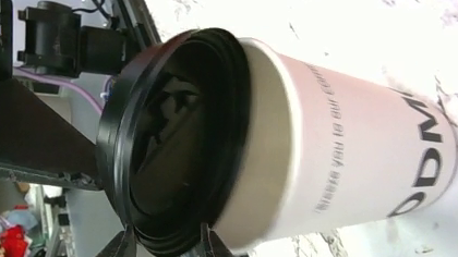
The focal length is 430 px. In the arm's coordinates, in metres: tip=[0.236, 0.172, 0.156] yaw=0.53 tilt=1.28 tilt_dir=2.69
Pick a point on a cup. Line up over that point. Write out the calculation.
Cup: at (346, 150)
Where the gripper would land: (426, 227)
Offset right in the image ≈ 0.028 m, ignoring height (the point only appears left of the landing spot because of the viewpoint)
Offset up in the image ≈ 0.031 m
Image right, in the arm's axes = (cos(yaw), sin(yaw)) = (cos(0.53), sin(0.53)) = (0.863, 0.506)
Image up, in the arm's axes = (-sin(yaw), cos(yaw)) = (-0.506, 0.863)
Move = offset right · image right + offset up · image up = 0.028 · (0.863, 0.506) + 0.031 · (-0.506, 0.863) = (0.008, 0.041) m
Goal = tip + move = (0.236, 0.172) + (0.008, 0.041) = (0.244, 0.213) m
Distance to move = √(0.008² + 0.041²) = 0.042 m
Lined up already (within 0.02 m)? 0.042 ≥ 0.02, so no
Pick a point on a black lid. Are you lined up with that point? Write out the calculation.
Black lid: at (176, 117)
Where the gripper would land: (426, 227)
Offset right in the image ≈ 0.006 m, ignoring height (the point only appears left of the landing spot because of the viewpoint)
Offset up in the image ≈ 0.043 m
Image right, in the arm's axes = (cos(yaw), sin(yaw)) = (cos(0.53), sin(0.53)) = (0.863, 0.506)
Image up, in the arm's axes = (-sin(yaw), cos(yaw)) = (-0.506, 0.863)
Move = offset right · image right + offset up · image up = 0.006 · (0.863, 0.506) + 0.043 · (-0.506, 0.863) = (-0.017, 0.040) m
Goal = tip + move = (0.236, 0.172) + (-0.017, 0.040) = (0.219, 0.212) m
Distance to move = √((-0.017)² + 0.040²) = 0.043 m
Lined up (within 0.02 m)? 0.043 ≥ 0.02, so no
